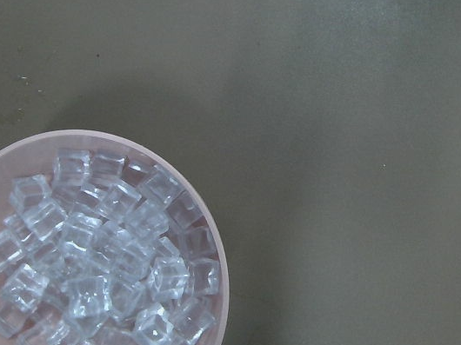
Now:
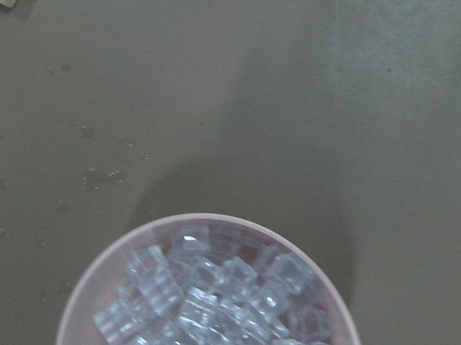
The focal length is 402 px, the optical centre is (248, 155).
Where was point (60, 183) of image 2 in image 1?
out of view
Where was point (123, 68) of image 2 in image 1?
[15, 4]
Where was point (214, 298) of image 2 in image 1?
[97, 221]
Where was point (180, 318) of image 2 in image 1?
[64, 242]
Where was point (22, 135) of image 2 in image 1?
out of view
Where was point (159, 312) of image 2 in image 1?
[45, 239]
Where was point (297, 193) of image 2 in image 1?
[195, 120]
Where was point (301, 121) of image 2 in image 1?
[196, 47]
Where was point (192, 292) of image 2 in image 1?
[76, 217]
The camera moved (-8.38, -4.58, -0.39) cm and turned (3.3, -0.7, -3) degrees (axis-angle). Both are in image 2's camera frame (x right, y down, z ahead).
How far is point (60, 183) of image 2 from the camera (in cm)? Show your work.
In image 1: out of view, so can't triangulate
Estimated depth ≈ 38.0 cm
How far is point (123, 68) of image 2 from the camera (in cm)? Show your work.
In image 1: (15, 4)
Lens distortion: small
Without the rotation = (15, 4) rotated by (-3.3, 0.7, 3) degrees = (34, 19)
Shift in x = 34 − 123 = -89 px
Pixels from centre = 34 − 248 = -214 px
Depth = (focal length × move right − pixels from centre × move ahead) ÷ shift = (402 × (-8.38) − (-214) × (-0.39)) ÷ (-89) = (-3368.76 − 83.46) ÷ (-89) = -3452.22 ÷ (-89) = 38.8 cm
